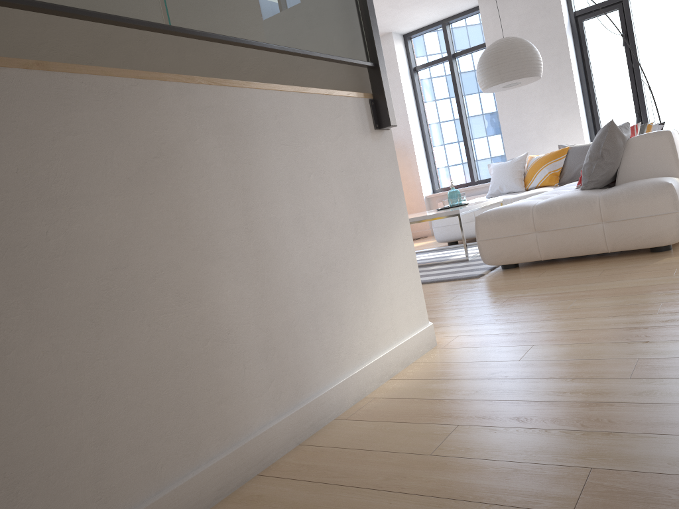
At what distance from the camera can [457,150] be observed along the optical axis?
871 centimetres

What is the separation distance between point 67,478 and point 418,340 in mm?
1456

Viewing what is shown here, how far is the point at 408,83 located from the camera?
28.4 ft

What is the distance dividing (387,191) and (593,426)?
1.19 m

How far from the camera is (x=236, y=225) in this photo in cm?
161

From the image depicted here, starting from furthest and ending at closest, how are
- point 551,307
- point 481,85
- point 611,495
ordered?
point 481,85 → point 551,307 → point 611,495

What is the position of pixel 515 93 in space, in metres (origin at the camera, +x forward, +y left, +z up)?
(7.65, -2.29, 2.10)

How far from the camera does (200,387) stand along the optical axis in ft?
4.71

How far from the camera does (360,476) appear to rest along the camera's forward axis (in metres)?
1.40

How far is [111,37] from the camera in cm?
219

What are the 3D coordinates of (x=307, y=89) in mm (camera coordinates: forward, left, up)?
(1951, 107, 547)

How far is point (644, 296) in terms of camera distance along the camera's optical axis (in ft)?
8.40

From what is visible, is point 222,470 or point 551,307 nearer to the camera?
point 222,470

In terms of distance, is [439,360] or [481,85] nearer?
[439,360]

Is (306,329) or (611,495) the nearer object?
(611,495)

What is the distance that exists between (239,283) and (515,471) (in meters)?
0.82

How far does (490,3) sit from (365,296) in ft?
22.2

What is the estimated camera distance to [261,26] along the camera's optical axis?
5.75 ft

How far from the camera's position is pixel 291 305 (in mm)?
1753

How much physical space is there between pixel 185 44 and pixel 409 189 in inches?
264

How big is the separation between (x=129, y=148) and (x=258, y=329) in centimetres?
59

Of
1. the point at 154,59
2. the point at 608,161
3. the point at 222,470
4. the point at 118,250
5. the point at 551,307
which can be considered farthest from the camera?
the point at 608,161

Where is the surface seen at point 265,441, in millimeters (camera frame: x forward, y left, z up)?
(1574, 198, -501)
